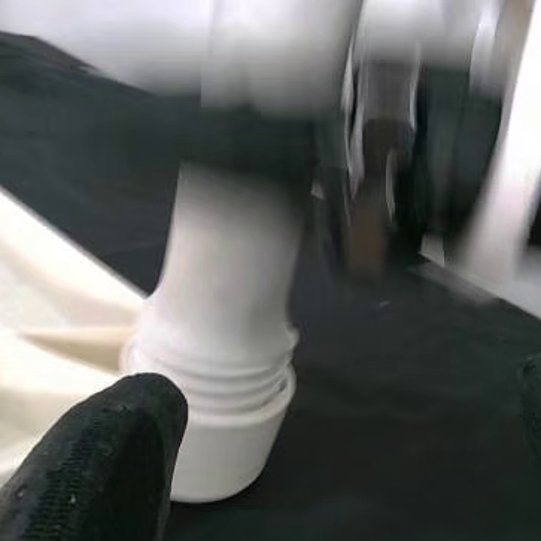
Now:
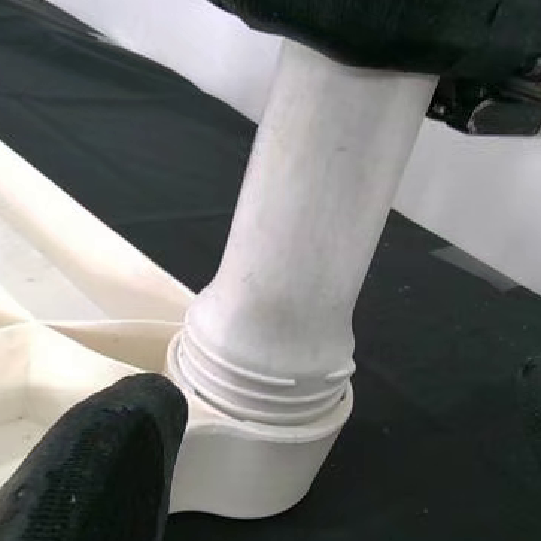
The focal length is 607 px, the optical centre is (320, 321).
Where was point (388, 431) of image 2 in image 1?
[348, 430]
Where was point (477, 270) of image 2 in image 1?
[452, 278]
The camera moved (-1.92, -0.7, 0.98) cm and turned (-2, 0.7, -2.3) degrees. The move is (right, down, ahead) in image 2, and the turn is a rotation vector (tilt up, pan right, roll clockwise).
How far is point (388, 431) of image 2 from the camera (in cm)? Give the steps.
Same point in image 1: (348, 430)
Lens distortion: small
With the camera's turn undone = (348, 430) rotated by (2, -0.7, 2.3) degrees = (336, 409)
Shift in x = 336 − 388 = -52 px
Pixels from centre = 336 − 320 = 16 px
Depth = (focal length × move right − pixels from centre × move ahead) / shift = (607 × (-1.92) − 16 × 0.98) / (-52) = (-1165.44 − 15.68) / (-52) = -1181.12 / (-52) = 22.7 cm
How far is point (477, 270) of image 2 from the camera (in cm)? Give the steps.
Same point in image 1: (452, 278)
Lens distortion: small
With the camera's turn undone = (452, 278) rotated by (2, -0.7, 2.3) degrees = (447, 262)
Shift in x = 447 − 477 = -30 px
Pixels from centre = 447 − 320 = 127 px
Depth = (focal length × move right − pixels from centre × move ahead) / shift = (607 × (-1.92) − 127 × 0.98) / (-30) = (-1165.44 − 124.46) / (-30) = -1289.9 / (-30) = 43.0 cm
